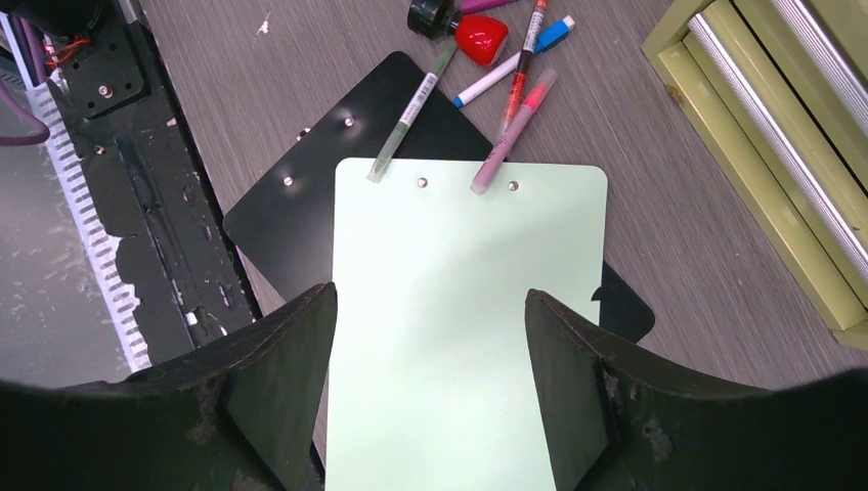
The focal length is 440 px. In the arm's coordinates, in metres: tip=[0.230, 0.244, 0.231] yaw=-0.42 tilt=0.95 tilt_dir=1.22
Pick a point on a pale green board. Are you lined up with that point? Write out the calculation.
Pale green board: at (444, 251)
Going straight down, the gripper lands at: (457, 284)
Error right in the image ≈ -0.011 m
Error up in the image ≈ 0.027 m
Image right, in the arm's axes = (cos(yaw), sin(yaw)) = (cos(-0.42), sin(-0.42)) = (0.913, -0.408)
Image up, in the arm's axes = (-sin(yaw), cos(yaw)) = (0.408, 0.913)
Move = error right × image right + error up × image up = -0.011 × (0.913, -0.408) + 0.027 × (0.408, 0.913) = (0.001, 0.029) m
Target = tip + move = (0.230, 0.244) + (0.001, 0.029) = (0.231, 0.273) m
Length of the move = √(0.001² + 0.029²) = 0.029 m
Lined up (within 0.02 m)? 0.029 ≥ 0.02, so no
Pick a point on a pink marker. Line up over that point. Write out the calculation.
Pink marker: at (547, 79)
Going straight down, the gripper lands at: (457, 284)
Error right in the image ≈ 0.071 m
Error up in the image ≈ 0.164 m
Image right, in the arm's axes = (cos(yaw), sin(yaw)) = (cos(-0.42), sin(-0.42)) = (0.913, -0.408)
Image up, in the arm's axes = (-sin(yaw), cos(yaw)) = (0.408, 0.913)
Move = error right × image right + error up × image up = 0.071 × (0.913, -0.408) + 0.164 × (0.408, 0.913) = (0.132, 0.121) m
Target = tip + move = (0.230, 0.244) + (0.132, 0.121) = (0.362, 0.365) m
Length of the move = √(0.132² + 0.121²) = 0.179 m
Lined up to begin with (within 0.02 m)? 0.179 ≥ 0.02, so no
